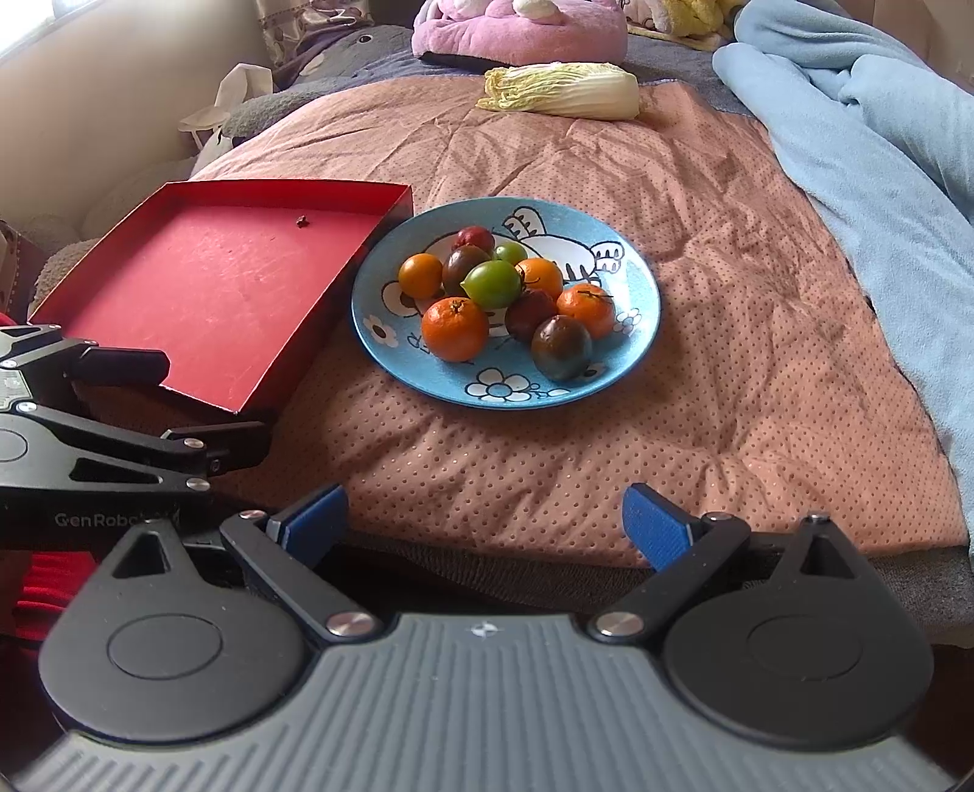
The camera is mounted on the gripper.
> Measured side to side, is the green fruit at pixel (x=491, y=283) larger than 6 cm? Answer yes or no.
No.
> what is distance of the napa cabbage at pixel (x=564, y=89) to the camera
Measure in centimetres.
Approximately 46.8 cm.
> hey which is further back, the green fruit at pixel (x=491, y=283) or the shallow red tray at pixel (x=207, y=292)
The shallow red tray.
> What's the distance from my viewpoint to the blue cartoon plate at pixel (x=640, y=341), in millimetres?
Approximately 264 mm.
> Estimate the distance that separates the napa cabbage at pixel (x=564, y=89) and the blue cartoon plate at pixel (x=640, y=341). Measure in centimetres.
Approximately 38.9 cm.
